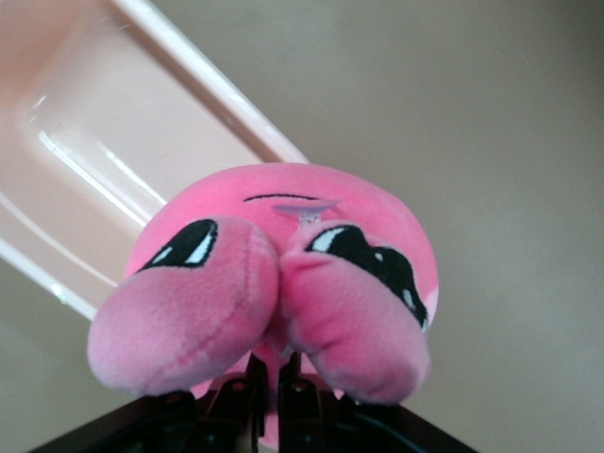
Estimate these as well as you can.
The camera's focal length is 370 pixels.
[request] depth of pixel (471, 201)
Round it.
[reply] Approx. 45 cm
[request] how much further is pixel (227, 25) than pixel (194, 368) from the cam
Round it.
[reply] Approx. 29 cm
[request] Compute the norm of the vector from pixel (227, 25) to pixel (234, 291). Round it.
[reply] Approx. 37 cm
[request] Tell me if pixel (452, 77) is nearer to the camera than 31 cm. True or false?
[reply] False
